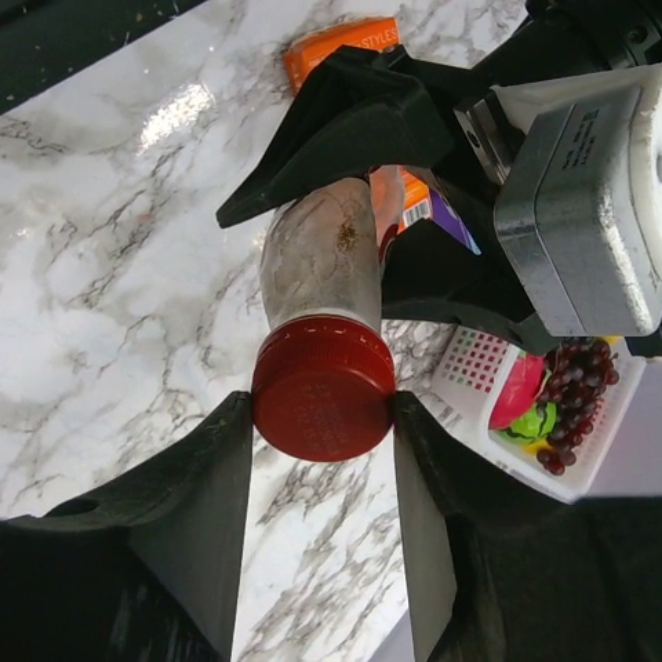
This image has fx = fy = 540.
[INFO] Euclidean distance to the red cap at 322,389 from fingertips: 1.3 centimetres
